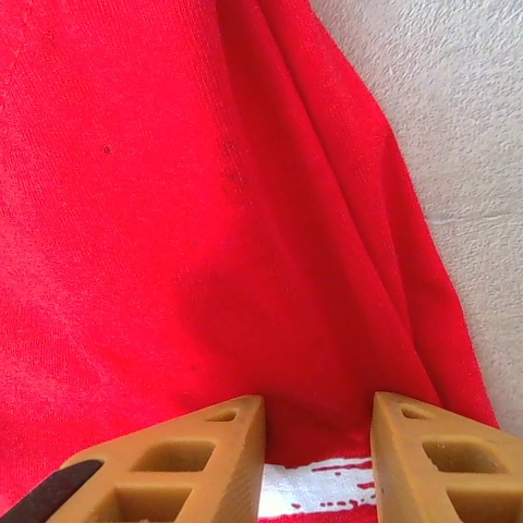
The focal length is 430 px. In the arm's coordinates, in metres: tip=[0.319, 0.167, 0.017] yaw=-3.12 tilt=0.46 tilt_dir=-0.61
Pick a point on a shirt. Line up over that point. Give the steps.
Shirt: at (157, 219)
Where the gripper would land: (320, 413)
Offset right in the image ≈ -0.030 m
Offset up in the image ≈ 0.043 m
Image right, in the arm's axes = (cos(yaw), sin(yaw)) = (cos(-3.12), sin(-3.12)) = (-1.000, -0.022)
Image up, in the arm's axes = (-sin(yaw), cos(yaw)) = (0.022, -1.000)
Move = offset right × image right + offset up × image up = -0.030 × (-1.000, -0.022) + 0.043 × (0.022, -1.000) = (0.031, -0.042) m
Goal = tip + move = (0.319, 0.167) + (0.031, -0.042) = (0.350, 0.125) m
Distance to move = √(0.031² + (-0.042)²) = 0.052 m
Already lined up (within 0.02 m)? 0.052 ≥ 0.02, so no
